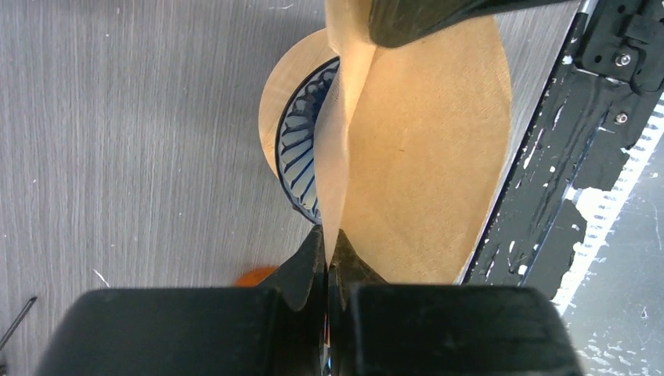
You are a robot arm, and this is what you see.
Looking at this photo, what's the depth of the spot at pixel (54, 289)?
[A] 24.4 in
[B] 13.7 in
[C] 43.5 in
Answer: B
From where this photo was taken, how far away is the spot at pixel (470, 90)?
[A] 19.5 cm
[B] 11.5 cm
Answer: B
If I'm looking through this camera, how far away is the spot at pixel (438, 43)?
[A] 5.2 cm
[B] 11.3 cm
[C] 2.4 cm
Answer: B
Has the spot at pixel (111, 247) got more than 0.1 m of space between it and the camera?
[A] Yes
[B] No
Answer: A
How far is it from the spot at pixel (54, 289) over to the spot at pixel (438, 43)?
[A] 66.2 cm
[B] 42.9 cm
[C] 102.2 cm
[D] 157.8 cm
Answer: B
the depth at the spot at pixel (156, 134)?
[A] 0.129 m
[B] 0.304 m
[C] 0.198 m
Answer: B
